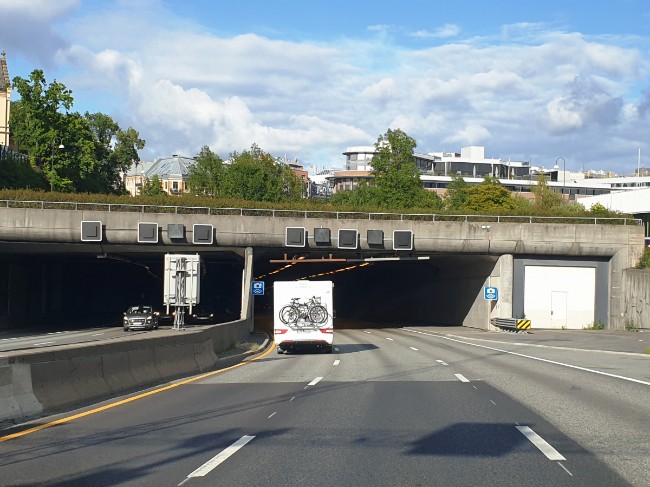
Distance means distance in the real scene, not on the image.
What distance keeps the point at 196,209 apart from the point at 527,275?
72.8ft

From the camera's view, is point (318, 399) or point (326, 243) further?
point (326, 243)

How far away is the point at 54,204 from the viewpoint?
4259 cm

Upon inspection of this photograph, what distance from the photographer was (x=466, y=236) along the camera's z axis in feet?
136

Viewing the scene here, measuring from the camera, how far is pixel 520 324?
38500 millimetres

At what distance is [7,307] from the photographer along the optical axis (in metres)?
46.8

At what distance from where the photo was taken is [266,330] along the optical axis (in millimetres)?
41875

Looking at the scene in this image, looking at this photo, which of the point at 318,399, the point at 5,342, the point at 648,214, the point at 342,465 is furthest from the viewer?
the point at 648,214

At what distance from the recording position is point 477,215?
144 feet

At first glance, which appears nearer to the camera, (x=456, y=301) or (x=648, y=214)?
(x=456, y=301)

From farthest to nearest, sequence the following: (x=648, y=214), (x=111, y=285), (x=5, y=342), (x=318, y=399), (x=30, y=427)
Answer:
(x=111, y=285), (x=648, y=214), (x=5, y=342), (x=318, y=399), (x=30, y=427)

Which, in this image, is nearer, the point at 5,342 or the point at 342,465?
the point at 342,465

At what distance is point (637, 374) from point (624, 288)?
26738mm

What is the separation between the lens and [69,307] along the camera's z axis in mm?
63094

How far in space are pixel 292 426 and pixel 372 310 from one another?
63036 millimetres

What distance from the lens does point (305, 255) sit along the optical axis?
50.3 metres

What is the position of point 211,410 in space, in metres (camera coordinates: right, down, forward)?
(-1.97, 2.90, 11.38)

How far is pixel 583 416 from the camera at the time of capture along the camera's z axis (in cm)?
1041

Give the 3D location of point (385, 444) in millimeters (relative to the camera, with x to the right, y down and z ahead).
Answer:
(785, 2615, 8531)

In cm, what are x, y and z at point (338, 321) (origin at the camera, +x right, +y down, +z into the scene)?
(127, 715, 6041)

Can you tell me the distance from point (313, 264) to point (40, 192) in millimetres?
27684

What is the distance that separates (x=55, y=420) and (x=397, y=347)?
1988cm

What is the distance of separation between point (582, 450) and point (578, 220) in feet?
128
